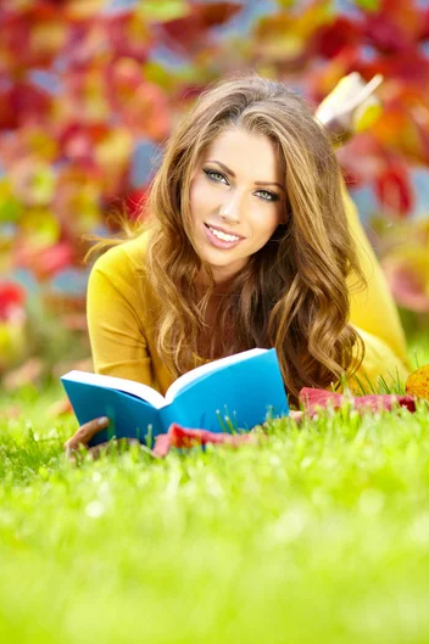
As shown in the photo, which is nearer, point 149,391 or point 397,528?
point 397,528

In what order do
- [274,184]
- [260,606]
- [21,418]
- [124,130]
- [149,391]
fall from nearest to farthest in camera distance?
[260,606] → [149,391] → [274,184] → [21,418] → [124,130]

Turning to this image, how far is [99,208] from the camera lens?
1041 centimetres

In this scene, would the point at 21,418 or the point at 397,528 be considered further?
the point at 21,418

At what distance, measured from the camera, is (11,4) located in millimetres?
10783

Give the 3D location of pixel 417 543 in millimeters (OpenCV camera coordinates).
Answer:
(264, 289, 2660)

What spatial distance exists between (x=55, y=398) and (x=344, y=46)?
299 cm

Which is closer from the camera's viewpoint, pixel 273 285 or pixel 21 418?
pixel 273 285

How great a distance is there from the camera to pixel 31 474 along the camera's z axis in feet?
14.3

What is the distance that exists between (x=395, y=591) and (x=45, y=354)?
7.87m

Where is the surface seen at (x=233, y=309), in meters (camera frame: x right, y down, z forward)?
(0.05, -0.04, 5.89)

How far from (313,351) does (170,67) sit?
557cm

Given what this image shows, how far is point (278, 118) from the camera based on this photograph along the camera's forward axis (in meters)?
5.40

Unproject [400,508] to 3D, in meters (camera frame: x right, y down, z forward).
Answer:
(0.27, 0.27, 3.01)

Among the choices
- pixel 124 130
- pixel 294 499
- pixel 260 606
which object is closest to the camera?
pixel 260 606

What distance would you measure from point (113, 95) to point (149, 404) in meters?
6.27

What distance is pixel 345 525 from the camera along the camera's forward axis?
2856 mm

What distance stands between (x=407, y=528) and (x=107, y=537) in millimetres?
533

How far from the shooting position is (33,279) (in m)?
11.2

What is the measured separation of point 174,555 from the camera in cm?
282

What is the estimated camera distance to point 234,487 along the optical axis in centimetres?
338

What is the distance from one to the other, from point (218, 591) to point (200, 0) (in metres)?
8.90

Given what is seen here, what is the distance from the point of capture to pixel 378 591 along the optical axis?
246 cm
